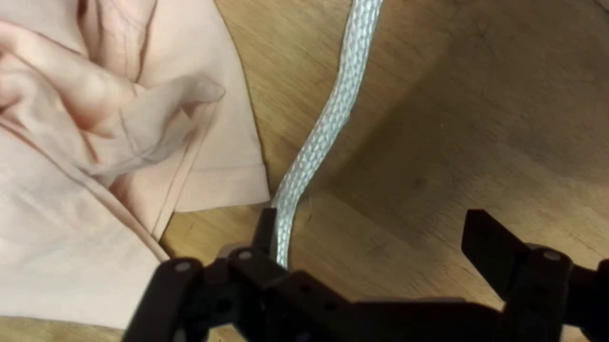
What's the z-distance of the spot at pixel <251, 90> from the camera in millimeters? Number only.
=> 179
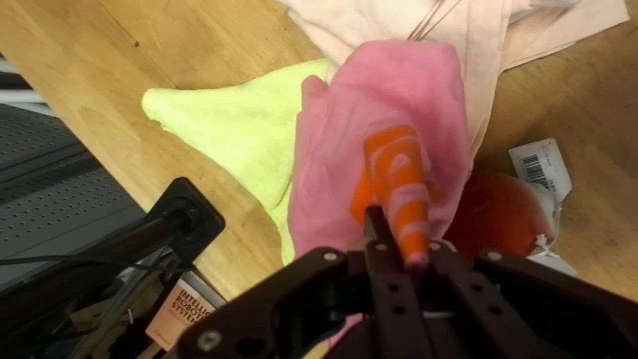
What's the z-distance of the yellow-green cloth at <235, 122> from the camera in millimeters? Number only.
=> 329
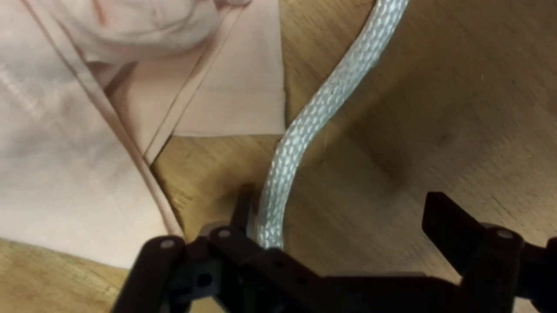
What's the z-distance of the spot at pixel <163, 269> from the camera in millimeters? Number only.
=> 95
